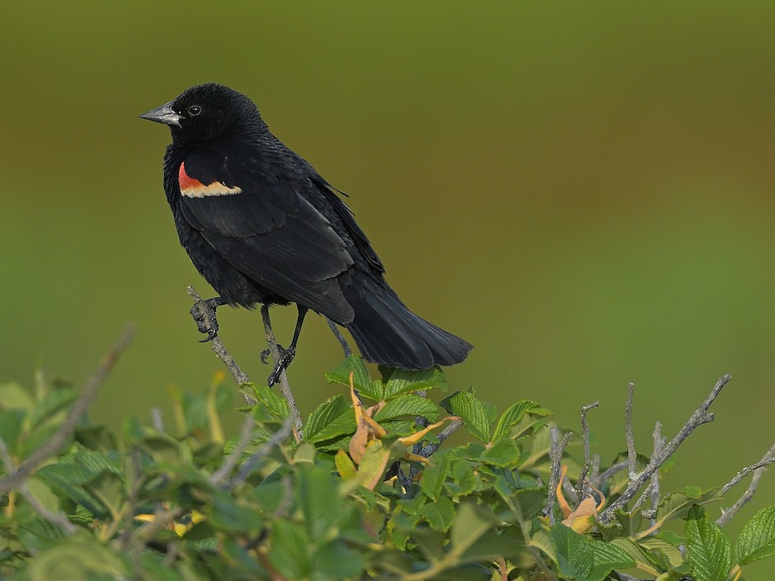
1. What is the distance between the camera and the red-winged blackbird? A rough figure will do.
roughly 831 mm
